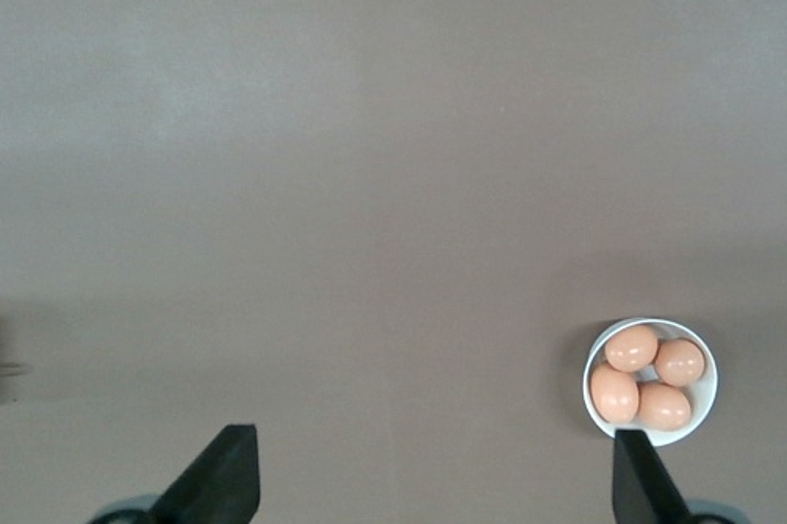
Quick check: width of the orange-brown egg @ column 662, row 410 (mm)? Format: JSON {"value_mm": 44}
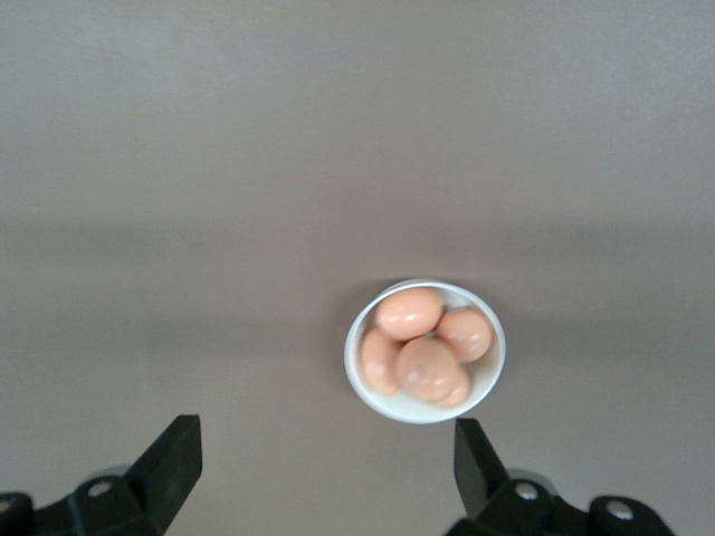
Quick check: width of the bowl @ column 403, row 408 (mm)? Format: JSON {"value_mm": 121}
